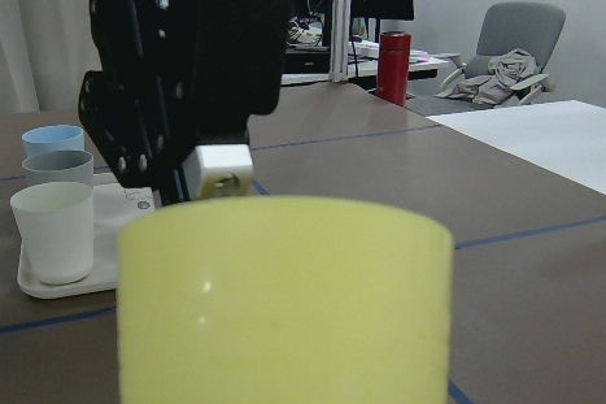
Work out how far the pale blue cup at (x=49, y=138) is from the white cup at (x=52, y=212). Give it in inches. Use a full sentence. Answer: The distance separating the pale blue cup at (x=49, y=138) and the white cup at (x=52, y=212) is roughly 9.9 inches.
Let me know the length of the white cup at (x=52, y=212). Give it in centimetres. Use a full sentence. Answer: Taking its longest dimension, the white cup at (x=52, y=212) measures about 10.1 centimetres.
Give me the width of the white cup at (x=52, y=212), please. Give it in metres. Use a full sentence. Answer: For the white cup at (x=52, y=212), the width is 0.066 metres.
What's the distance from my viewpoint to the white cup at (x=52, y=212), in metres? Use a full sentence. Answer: From the lens, the white cup at (x=52, y=212) is about 0.541 metres away.
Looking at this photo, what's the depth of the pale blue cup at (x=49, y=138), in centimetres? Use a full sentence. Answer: The distance from the camera to the pale blue cup at (x=49, y=138) is 76.2 centimetres.
